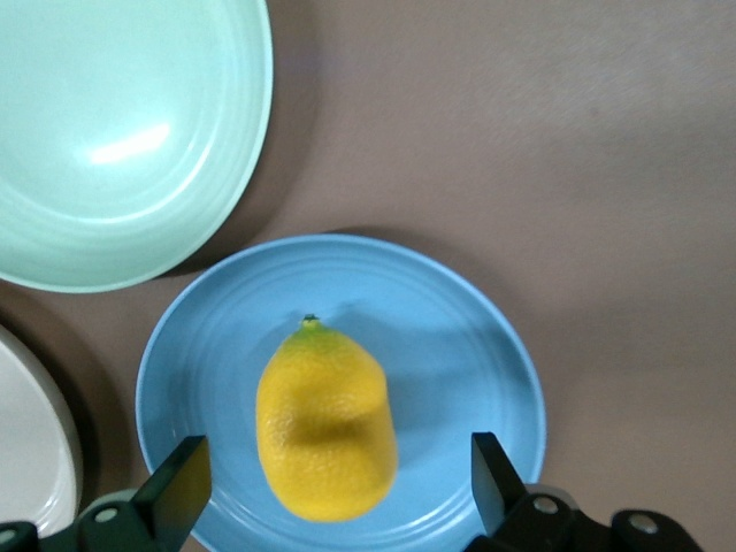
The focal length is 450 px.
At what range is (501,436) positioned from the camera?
21.6 centimetres

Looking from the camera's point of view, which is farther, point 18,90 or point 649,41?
point 18,90

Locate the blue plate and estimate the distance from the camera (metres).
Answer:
(459, 346), 0.212 metres

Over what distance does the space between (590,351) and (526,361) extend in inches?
1.91

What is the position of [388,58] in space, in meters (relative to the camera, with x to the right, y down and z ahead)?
(0.008, -0.096, 0.193)

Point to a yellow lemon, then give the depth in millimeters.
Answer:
(328, 421), 168 millimeters

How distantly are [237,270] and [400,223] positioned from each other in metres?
0.08

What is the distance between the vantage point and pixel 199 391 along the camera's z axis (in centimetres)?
23.0

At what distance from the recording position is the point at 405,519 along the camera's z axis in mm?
240

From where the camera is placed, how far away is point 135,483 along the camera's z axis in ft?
0.86

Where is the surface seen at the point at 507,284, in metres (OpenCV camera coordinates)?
(0.066, 0.003, 0.213)

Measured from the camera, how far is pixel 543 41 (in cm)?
18.7

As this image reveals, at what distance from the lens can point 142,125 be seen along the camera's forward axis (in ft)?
0.67

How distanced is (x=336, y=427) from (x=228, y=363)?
0.279 ft

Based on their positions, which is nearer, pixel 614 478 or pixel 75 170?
pixel 75 170

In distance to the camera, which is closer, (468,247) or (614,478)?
(468,247)

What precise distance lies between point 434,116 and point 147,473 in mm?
252

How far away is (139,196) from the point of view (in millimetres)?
210

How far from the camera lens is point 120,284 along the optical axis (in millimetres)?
198
